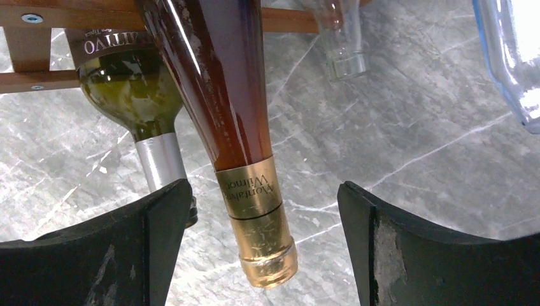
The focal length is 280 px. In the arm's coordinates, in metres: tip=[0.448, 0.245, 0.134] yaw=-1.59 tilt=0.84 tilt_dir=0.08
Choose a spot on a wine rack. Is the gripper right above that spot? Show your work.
Wine rack: pixel (28, 16)
Where the gripper would land: (264, 186)
Offset right in the image ≈ -0.103 m
Offset up in the image ≈ 0.081 m
Image right, in the arm's axes = (cos(yaw), sin(yaw)) = (cos(-1.59), sin(-1.59)) = (-0.019, -1.000)
Image up, in the arm's axes = (-sin(yaw), cos(yaw)) = (1.000, -0.019)
Move = offset right * image right + offset up * image up = -0.103 * (-0.019, -1.000) + 0.081 * (1.000, -0.019) = (0.083, 0.101) m
Goal = tip + move = (0.448, 0.245) + (0.083, 0.101) = (0.531, 0.346) m
Length of the move = sqrt(0.083^2 + 0.101^2) = 0.131 m
Lined up (within 0.02 m)? 0.131 >= 0.02, so no
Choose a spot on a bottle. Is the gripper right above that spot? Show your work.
Bottle: pixel (128, 87)
Where the gripper would land: (264, 186)
Offset right in the image ≈ -0.092 m
Offset up in the image ≈ 0.059 m
Image right, in the arm's axes = (cos(yaw), sin(yaw)) = (cos(-1.59), sin(-1.59)) = (-0.019, -1.000)
Image up, in the arm's axes = (-sin(yaw), cos(yaw)) = (1.000, -0.019)
Move = offset right * image right + offset up * image up = -0.092 * (-0.019, -1.000) + 0.059 * (1.000, -0.019) = (0.061, 0.091) m
Goal = tip + move = (0.448, 0.245) + (0.061, 0.091) = (0.509, 0.336) m
Length of the move = sqrt(0.061^2 + 0.091^2) = 0.110 m
Lined up (within 0.02 m)? 0.110 >= 0.02, so no
